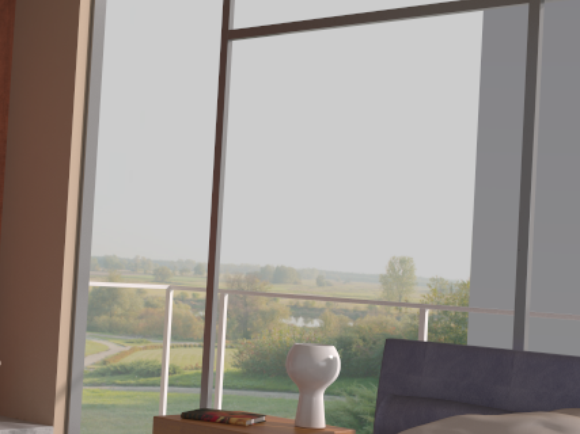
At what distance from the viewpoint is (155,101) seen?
78.0 feet

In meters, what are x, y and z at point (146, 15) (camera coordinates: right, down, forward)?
(-2.85, -4.01, 23.79)

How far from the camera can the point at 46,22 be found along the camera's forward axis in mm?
6862

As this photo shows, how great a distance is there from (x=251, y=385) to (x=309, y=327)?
163 centimetres

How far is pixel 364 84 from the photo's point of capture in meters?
24.7

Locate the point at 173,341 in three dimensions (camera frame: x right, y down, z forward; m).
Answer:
(-2.30, 2.45, 23.67)

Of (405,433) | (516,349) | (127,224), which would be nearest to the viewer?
(405,433)

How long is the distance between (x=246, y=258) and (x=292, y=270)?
3.17 feet

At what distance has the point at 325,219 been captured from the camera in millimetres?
24443

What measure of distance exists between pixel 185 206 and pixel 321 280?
3.10 meters

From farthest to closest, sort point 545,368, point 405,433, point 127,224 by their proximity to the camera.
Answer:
point 127,224 > point 545,368 > point 405,433

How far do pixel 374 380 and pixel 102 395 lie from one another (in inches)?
215

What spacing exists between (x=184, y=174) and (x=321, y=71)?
349 cm

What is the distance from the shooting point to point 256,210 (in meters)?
24.1

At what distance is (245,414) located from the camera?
5.08 m

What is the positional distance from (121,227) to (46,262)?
1694cm

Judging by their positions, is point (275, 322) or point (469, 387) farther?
point (275, 322)

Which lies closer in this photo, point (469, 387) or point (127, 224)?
point (469, 387)

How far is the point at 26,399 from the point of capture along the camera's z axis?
673cm

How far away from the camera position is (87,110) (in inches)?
264

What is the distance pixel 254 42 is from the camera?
24.3m

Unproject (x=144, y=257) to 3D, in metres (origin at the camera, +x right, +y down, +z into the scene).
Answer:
(-2.86, 0.79, 23.61)

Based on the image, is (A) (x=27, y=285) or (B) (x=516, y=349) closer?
(B) (x=516, y=349)
